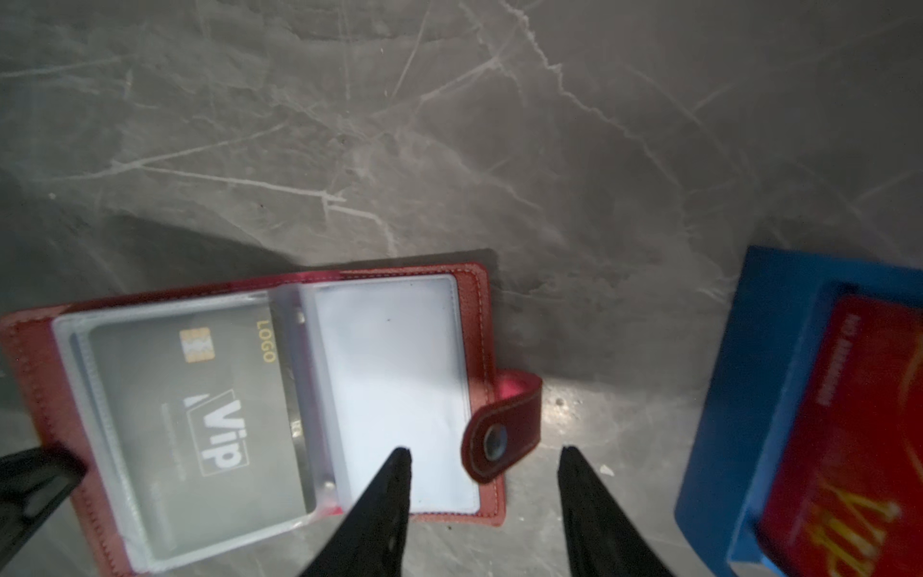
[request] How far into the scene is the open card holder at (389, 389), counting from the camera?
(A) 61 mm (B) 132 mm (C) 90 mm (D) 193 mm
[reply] B
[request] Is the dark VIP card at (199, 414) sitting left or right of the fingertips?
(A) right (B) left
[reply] B
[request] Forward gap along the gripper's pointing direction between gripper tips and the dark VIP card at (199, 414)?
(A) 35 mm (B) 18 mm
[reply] B
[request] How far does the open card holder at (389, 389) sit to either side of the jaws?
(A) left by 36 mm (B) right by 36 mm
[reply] A
